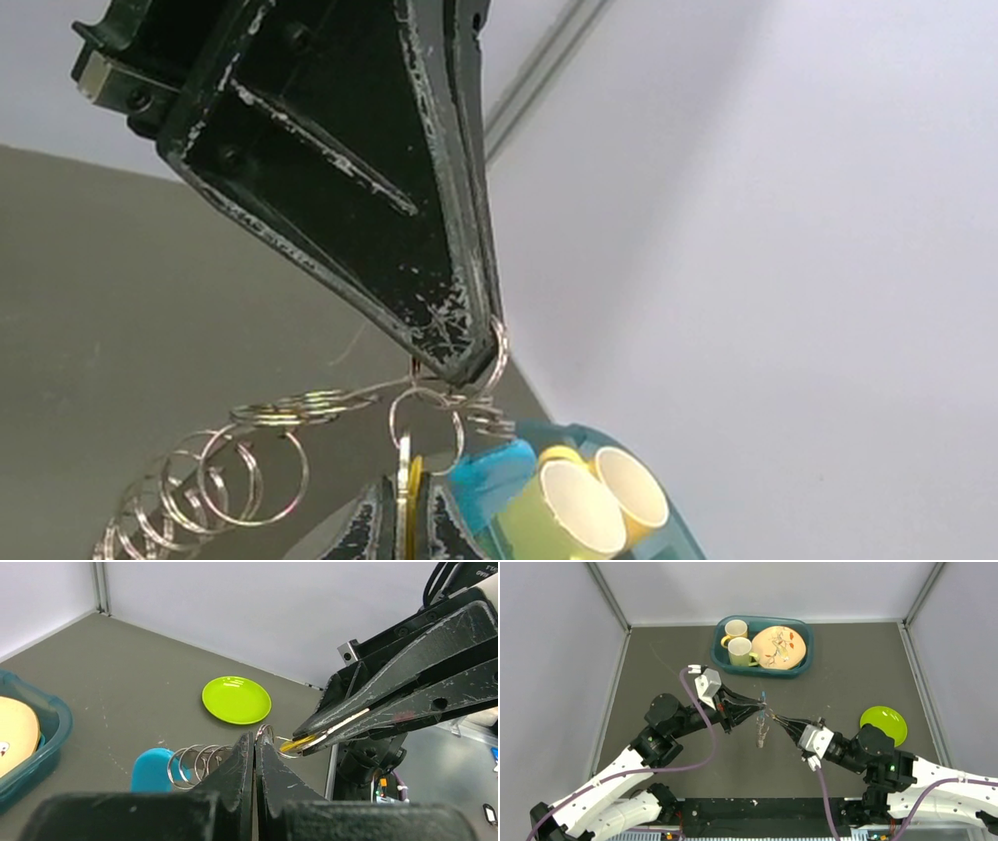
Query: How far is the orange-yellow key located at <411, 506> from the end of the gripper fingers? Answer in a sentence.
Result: Distance is 1.3 centimeters.
